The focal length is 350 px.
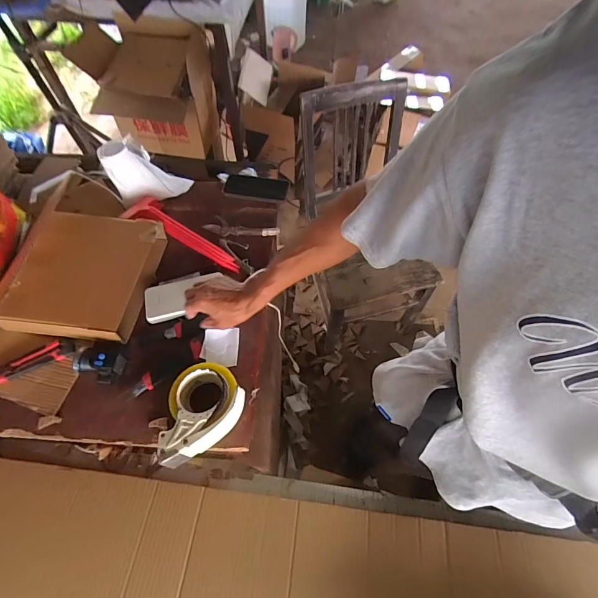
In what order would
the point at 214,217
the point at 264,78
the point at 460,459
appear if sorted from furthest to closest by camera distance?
the point at 264,78 → the point at 214,217 → the point at 460,459

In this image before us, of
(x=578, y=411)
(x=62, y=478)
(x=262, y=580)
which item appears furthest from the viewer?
(x=62, y=478)

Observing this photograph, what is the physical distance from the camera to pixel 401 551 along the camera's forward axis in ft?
1.888

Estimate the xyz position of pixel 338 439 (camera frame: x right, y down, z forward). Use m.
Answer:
(0.152, 0.540, 1.356)

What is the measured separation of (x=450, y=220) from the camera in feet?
0.913

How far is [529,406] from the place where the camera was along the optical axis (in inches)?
11.76

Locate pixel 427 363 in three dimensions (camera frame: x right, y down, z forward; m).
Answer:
(0.180, 0.091, 0.492)

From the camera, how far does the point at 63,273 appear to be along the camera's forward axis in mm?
742

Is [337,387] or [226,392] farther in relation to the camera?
[337,387]

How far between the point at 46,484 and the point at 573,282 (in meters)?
0.797

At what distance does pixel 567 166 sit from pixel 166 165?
1142 millimetres

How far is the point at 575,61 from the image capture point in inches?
6.84

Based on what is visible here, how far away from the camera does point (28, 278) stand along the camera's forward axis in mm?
707

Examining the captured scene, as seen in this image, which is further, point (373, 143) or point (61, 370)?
point (373, 143)

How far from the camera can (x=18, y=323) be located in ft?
2.203

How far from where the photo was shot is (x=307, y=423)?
1377 millimetres

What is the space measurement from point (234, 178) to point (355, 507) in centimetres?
81.2

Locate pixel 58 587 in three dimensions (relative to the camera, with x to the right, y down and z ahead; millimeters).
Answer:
(-368, 441, 537)

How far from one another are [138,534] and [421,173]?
68.1cm

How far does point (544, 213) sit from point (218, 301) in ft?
1.556

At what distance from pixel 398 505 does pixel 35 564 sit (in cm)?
59.3

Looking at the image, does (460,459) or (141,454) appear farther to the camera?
(141,454)

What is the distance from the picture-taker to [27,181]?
96.3cm
